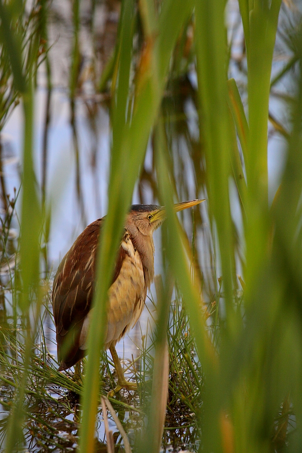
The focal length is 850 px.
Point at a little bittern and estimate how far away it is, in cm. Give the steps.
Position in the image: (119, 291)
Edges: (60, 369), (149, 205)
Size in pixels = √((149 - 60)² + (369 - 205)²) = 187 px
Real size ≈ 22.0 cm
Distance from the camera = focal length × real size / size in pixels = 850 × 22.0 / 187 = 100.0 cm
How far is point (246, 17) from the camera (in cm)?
69.2
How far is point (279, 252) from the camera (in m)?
0.59
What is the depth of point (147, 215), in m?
1.10
